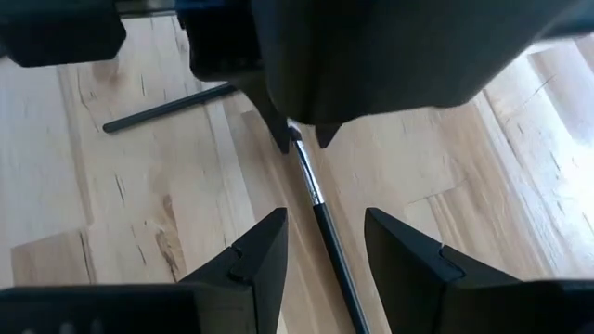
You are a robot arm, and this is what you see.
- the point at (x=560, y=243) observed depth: 0.18 m
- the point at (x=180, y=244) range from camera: 0.17 m
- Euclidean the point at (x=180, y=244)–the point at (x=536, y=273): 0.21 m
